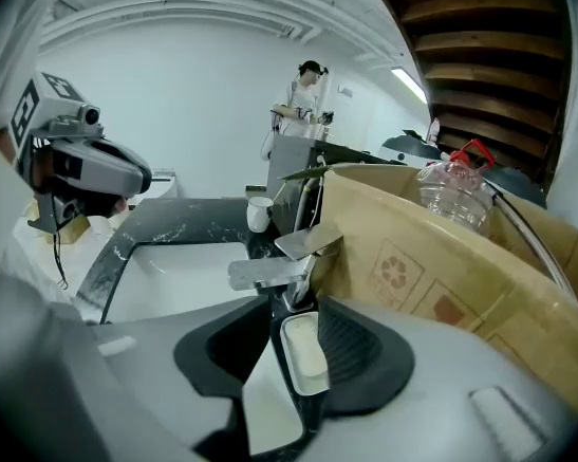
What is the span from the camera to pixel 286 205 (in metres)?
0.759

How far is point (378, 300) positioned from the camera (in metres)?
0.159

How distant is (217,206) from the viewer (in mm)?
579

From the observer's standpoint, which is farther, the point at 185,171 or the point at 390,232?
the point at 185,171

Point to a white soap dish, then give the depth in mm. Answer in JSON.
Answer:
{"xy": [305, 354], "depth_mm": 212}

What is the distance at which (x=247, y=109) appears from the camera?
168.5 centimetres

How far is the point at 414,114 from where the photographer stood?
2.442 metres

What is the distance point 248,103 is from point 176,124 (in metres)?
0.945

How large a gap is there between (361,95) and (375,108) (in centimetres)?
40.1

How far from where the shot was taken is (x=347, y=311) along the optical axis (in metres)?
0.085

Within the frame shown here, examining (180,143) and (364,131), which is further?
(364,131)

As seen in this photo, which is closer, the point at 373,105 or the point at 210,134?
the point at 210,134

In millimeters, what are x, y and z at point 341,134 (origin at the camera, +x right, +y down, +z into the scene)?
(886, -1601, 2318)

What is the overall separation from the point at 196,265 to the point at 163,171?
2151 mm

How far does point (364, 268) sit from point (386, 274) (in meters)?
0.036

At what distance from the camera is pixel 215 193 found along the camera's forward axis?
2.186 metres

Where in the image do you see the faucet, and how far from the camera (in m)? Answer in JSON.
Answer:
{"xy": [272, 270], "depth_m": 0.228}

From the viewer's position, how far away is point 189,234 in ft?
1.368

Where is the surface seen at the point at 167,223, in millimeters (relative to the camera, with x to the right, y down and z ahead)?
(-373, -16, 427)
